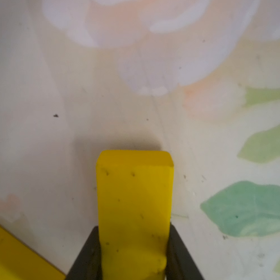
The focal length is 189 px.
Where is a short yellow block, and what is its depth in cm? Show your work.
Pixel: (134, 195)
Opposite edges: (98, 227), (169, 227)
Size in the image = 169 - 98 = 71 px
Physical size: about 3.0 cm
Depth = focal length * physical size / size in the image = 189 * 3.0 / 71 = 8.0 cm
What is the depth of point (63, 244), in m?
0.105
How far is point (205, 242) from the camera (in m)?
0.102
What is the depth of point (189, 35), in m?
0.076
